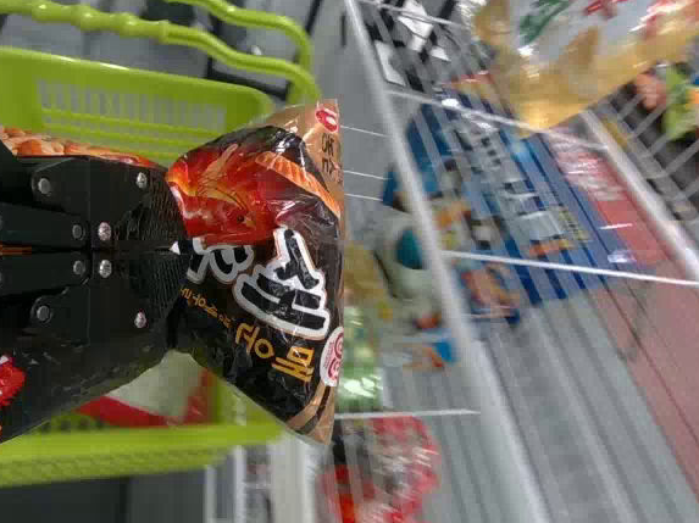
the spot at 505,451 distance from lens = 0.210 m
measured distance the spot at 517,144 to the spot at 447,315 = 0.267 m
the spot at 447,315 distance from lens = 0.261 m
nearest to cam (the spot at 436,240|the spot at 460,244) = the spot at 436,240
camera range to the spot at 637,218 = 0.426 m
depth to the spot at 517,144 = 0.459 m
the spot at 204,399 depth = 0.434 m
